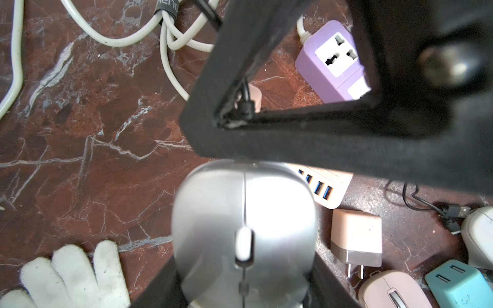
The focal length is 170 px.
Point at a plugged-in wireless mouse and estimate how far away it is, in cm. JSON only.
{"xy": [244, 221], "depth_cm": 5.7}
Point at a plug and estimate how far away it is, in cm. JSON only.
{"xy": [357, 226], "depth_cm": 16.9}
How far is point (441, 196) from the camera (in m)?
0.20
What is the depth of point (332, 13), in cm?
21.4
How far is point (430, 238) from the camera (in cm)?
19.3
